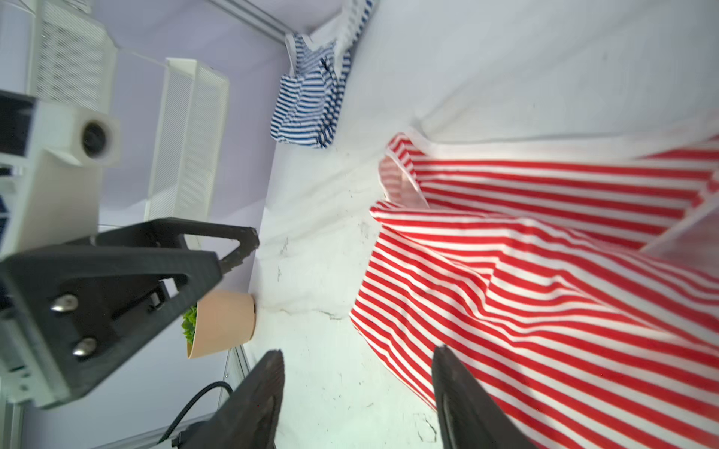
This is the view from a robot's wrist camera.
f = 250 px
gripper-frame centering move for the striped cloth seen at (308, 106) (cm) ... left by 8.3; up by 5.7
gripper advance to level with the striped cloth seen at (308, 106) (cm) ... 40.1
